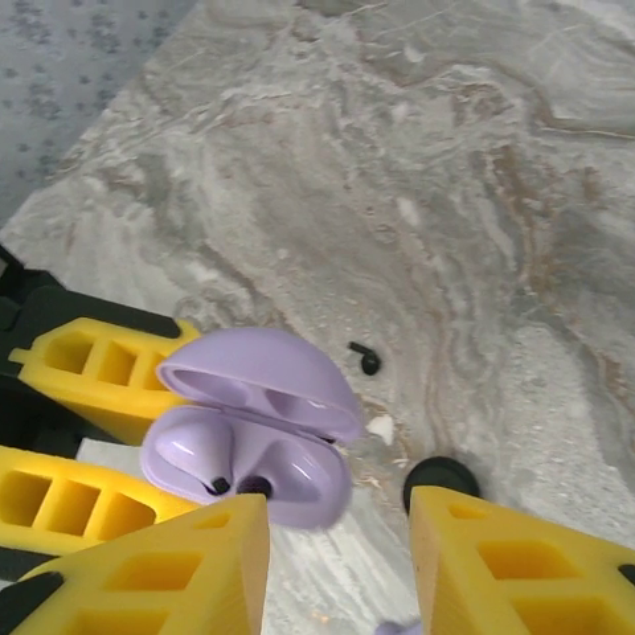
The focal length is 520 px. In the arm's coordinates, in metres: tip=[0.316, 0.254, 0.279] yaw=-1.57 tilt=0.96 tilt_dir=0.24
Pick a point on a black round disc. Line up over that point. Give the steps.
Black round disc: at (446, 472)
Going straight down, the gripper lands at: (476, 559)
Offset right in the image ~ -0.010 m
Offset up in the image ~ 0.049 m
Image right, in the arm's axes = (cos(yaw), sin(yaw)) = (cos(-1.57), sin(-1.57)) = (0.001, -1.000)
Image up, in the arm's axes = (-sin(yaw), cos(yaw)) = (1.000, 0.001)
Move = offset right * image right + offset up * image up = -0.010 * (0.001, -1.000) + 0.049 * (1.000, 0.001) = (0.049, 0.010) m
Target = tip + move = (0.316, 0.254) + (0.049, 0.010) = (0.365, 0.264) m
Distance to move = sqrt(0.049**2 + 0.010**2) = 0.050 m
Lined up already (within 0.02 m)? 0.050 >= 0.02, so no
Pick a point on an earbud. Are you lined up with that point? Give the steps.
Earbud: at (196, 449)
Going straight down, the gripper lands at: (476, 559)
Offset right in the image ~ -0.032 m
Offset up in the image ~ 0.015 m
Image right, in the arm's axes = (cos(yaw), sin(yaw)) = (cos(-1.57), sin(-1.57)) = (0.001, -1.000)
Image up, in the arm's axes = (-sin(yaw), cos(yaw)) = (1.000, 0.001)
Move = offset right * image right + offset up * image up = -0.032 * (0.001, -1.000) + 0.015 * (1.000, 0.001) = (0.015, 0.032) m
Target = tip + move = (0.316, 0.254) + (0.015, 0.032) = (0.331, 0.286) m
Distance to move = sqrt(0.015**2 + 0.032**2) = 0.035 m
Lined up (within 0.02 m)? 0.035 >= 0.02, so no
